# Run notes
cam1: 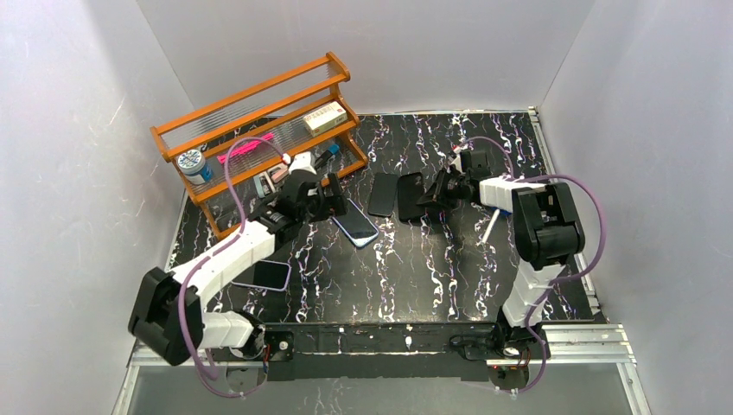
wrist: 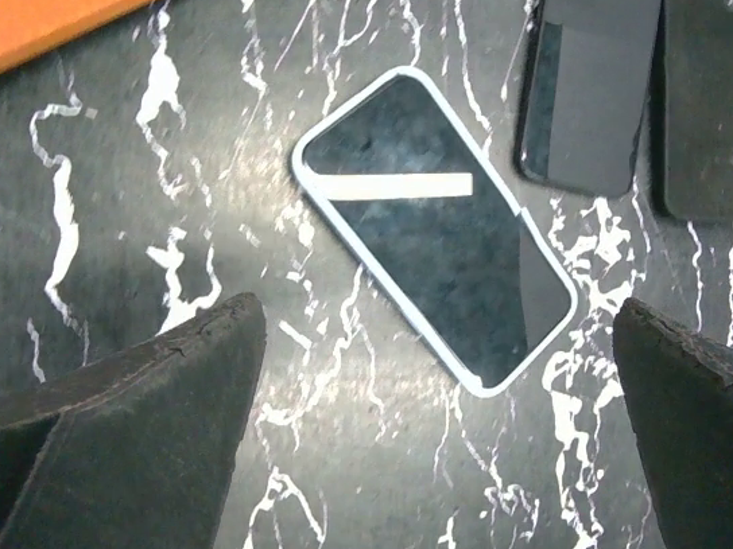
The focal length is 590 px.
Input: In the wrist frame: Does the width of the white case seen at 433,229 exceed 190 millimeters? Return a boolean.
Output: False
